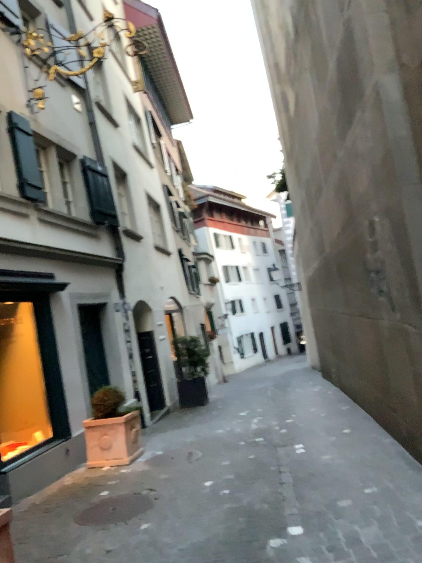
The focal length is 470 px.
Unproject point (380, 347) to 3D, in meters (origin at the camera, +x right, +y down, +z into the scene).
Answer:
(1.64, 0.69, 4.53)

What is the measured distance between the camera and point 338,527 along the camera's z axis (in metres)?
2.98

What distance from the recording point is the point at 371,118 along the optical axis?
11.1ft

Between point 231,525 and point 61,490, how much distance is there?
2.36 m

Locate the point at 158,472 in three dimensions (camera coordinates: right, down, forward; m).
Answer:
(-0.54, 2.07, 4.95)

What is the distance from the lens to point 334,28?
4242 millimetres

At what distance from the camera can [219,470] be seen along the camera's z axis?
464 cm

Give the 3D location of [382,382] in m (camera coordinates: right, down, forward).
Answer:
(1.68, 1.04, 4.58)

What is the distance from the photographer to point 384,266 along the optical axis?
379 centimetres

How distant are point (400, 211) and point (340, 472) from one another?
2272mm

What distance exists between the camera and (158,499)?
411cm

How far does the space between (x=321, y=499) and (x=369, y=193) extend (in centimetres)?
239

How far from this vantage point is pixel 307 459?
4527mm

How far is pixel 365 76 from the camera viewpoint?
3389mm

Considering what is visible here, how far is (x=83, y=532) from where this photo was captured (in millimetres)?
3607
